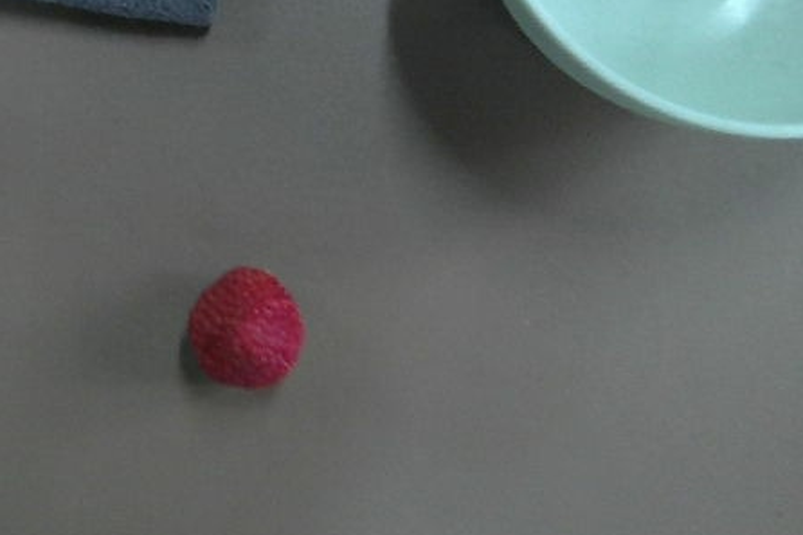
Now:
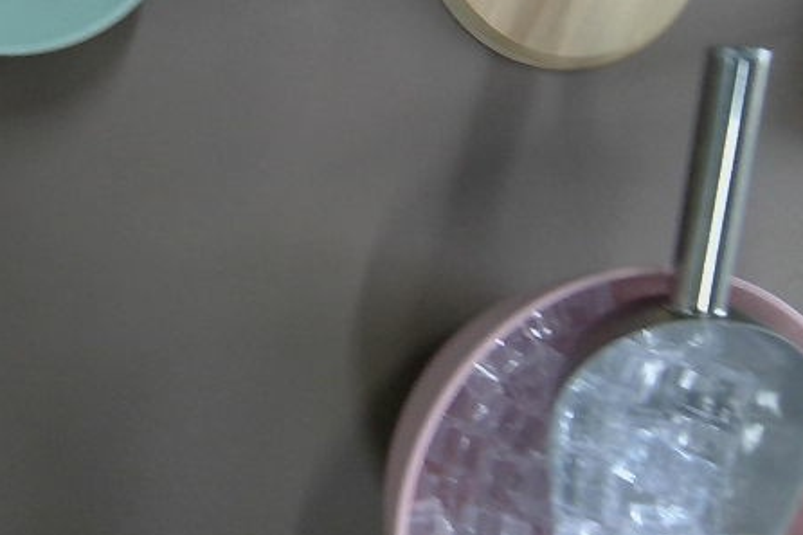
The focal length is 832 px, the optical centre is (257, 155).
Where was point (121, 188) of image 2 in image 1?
out of view
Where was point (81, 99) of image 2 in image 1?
out of view
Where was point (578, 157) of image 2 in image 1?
out of view
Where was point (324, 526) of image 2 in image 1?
out of view
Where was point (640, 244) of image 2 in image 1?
out of view
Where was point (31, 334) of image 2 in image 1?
out of view
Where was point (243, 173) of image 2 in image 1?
out of view
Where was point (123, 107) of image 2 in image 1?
out of view
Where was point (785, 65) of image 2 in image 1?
out of view
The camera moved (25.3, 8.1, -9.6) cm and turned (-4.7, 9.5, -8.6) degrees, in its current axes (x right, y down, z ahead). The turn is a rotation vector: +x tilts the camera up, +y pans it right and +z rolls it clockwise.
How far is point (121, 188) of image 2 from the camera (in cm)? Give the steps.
In image 1: out of view, so can't triangulate
Depth ≈ 37.3 cm
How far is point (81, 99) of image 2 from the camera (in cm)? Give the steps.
In image 1: out of view, so can't triangulate
Depth ≈ 37.1 cm
